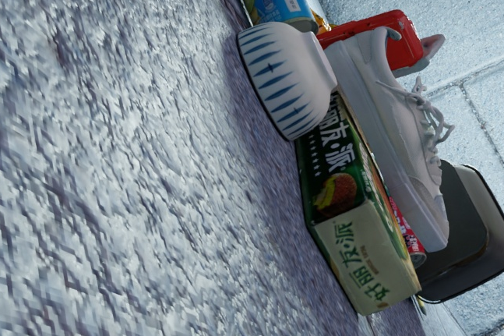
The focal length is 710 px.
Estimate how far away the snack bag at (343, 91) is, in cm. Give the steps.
Endpoints: (343, 38), (372, 154)
Physical span ≈ 19.5 cm
Span in the image = √((372 - 343)² + (154 - 38)²) = 120 px
Depth = focal length · physical span / span in the image = 710 · 19.5 / 120 = 115.4 cm
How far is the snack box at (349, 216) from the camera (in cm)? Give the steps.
Endpoints: (332, 94), (409, 297)
Physical span ≈ 21.4 cm
Span in the image = √((409 - 332)² + (297 - 94)²) = 217 px
Depth = focal length · physical span / span in the image = 710 · 21.4 / 217 = 70.0 cm
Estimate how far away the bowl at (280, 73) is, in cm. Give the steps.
Endpoints: (260, 23), (313, 129)
Physical span ≈ 11.3 cm
Span in the image = √((313 - 260)² + (129 - 23)²) = 119 px
Depth = focal length · physical span / span in the image = 710 · 11.3 / 119 = 67.4 cm
